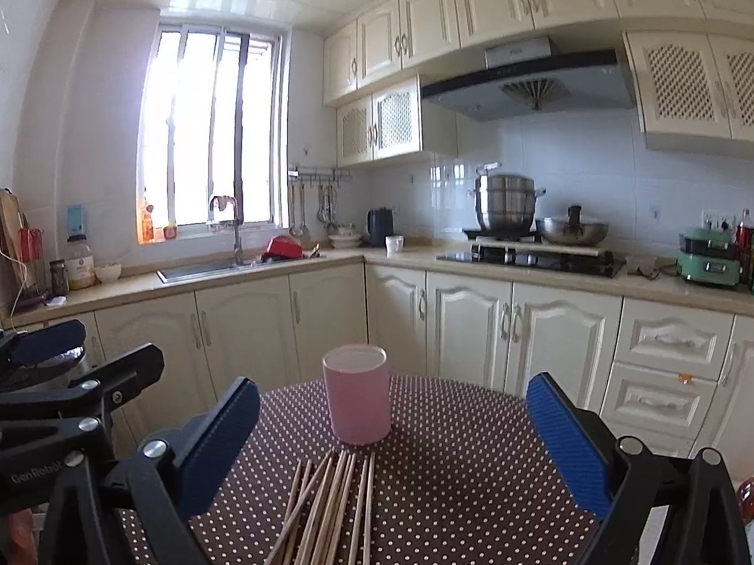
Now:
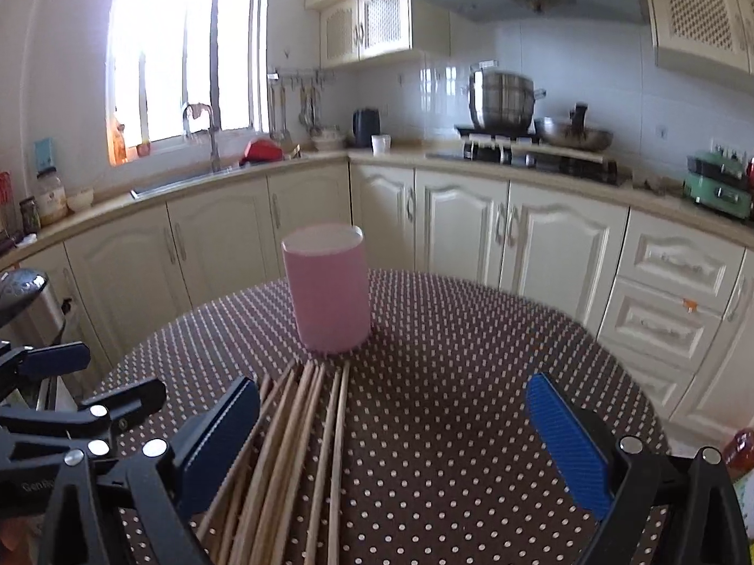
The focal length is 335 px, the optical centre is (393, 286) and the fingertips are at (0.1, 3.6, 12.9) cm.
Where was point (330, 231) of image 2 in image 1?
[360, 353]
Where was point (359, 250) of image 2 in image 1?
[383, 367]
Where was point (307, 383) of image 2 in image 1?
[342, 467]
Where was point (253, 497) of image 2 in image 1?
[305, 545]
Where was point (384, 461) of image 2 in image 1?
[404, 522]
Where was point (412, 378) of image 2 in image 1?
[424, 464]
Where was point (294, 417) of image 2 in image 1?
[334, 491]
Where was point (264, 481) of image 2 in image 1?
[313, 535]
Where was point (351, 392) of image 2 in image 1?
[376, 474]
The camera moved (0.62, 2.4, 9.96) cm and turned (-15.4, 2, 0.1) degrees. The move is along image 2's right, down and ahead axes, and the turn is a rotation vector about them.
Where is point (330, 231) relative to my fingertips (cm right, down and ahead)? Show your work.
In image 1: (360, 353)
Lens distortion: too large to triangulate
Estimated depth ≈ 34.6 cm
Right of the camera ≈ -6.6 cm
Down from the camera ≈ -5.8 cm
From the fingertips = (right, down, depth) - fingertips = (-6.6, -5.8, 34.6) - (0.1, 3.6, 12.9) = (-6.7, -9.4, 21.7) cm
Would the fingertips close on that exact spot? no
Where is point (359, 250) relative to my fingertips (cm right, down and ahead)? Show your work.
In image 1: (383, 367)
Lens distortion: too large to triangulate
Estimated depth ≈ 31.5 cm
Right of the camera = (x - centre x) × depth / focal length = (359 - 393) × 31.5 / 335 = -3.2 cm
Down from the camera = (y - centre y) × depth / focal length = (250 - 286) × 31.5 / 335 = -3.4 cm
From the fingertips = (right, down, depth) - fingertips = (-3.2, -3.4, 31.5) - (0.1, 3.6, 12.9) = (-3.3, -7.0, 18.6) cm
Would the fingertips close on that exact spot? no
